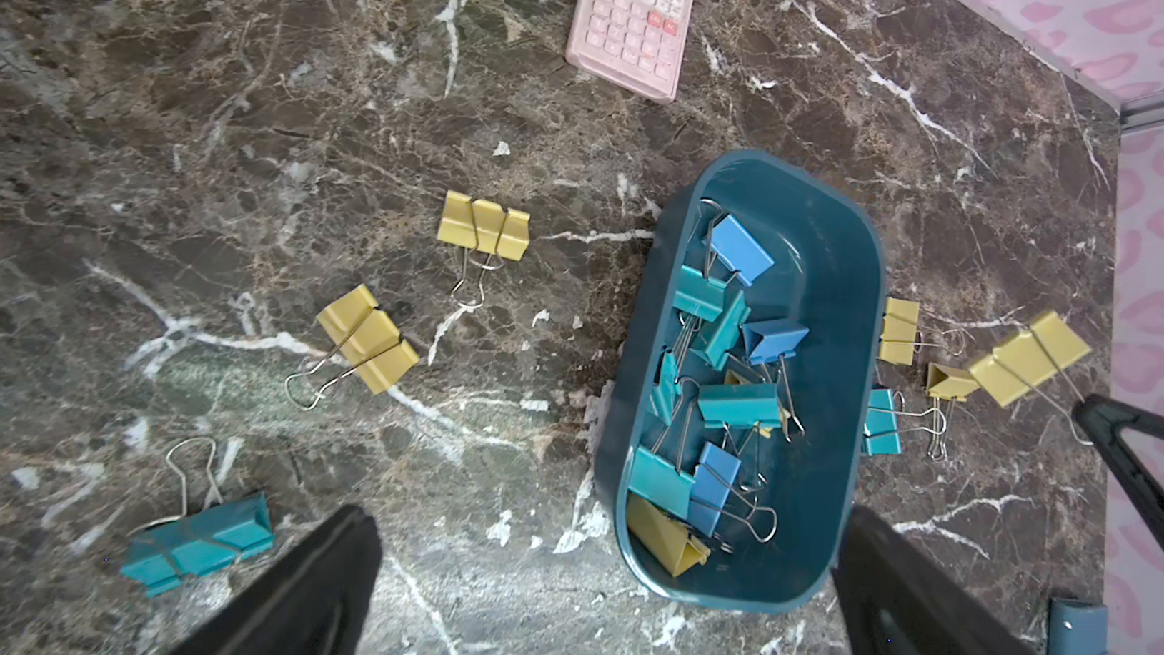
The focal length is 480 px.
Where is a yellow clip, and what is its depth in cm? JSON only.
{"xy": [664, 535], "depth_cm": 27.7}
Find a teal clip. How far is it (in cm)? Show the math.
Position in the image: (717, 335)
Edge pixels: (706, 360), (741, 289)
Apparent size = sqrt((741 - 706)^2 + (360 - 289)^2) = 79 px
True size: about 5.3 cm
Distance from the camera = focal length * true size / apparent size = 480 * 5.3 / 79 = 32.2 cm
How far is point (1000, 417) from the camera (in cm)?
47.3
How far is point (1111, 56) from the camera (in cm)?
56.9
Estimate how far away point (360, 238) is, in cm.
26.7
